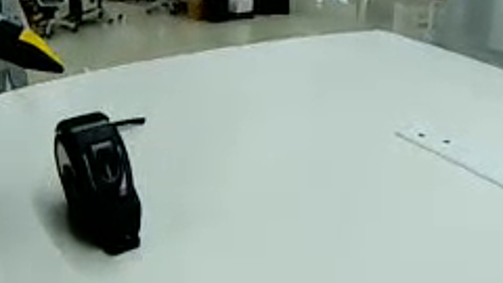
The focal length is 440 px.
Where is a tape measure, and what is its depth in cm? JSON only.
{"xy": [95, 181], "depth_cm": 31.2}
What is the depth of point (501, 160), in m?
0.47
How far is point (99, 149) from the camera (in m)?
0.31
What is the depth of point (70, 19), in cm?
426.4
